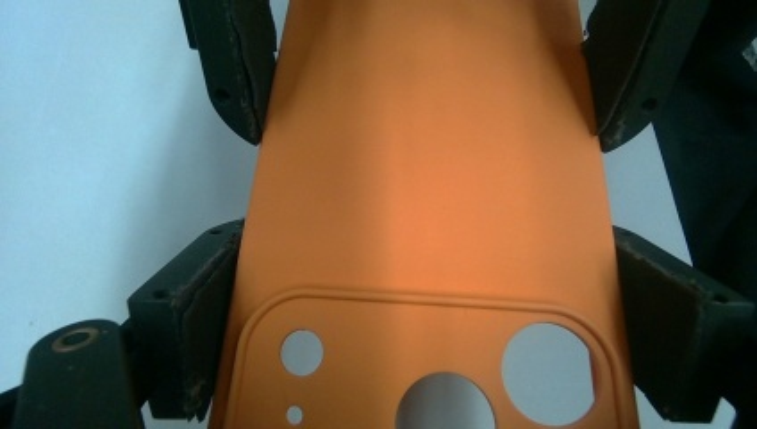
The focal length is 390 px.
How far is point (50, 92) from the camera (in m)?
0.18
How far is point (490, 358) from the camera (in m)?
0.07
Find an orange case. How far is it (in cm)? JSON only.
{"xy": [427, 243], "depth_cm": 7.2}
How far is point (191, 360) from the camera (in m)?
0.06
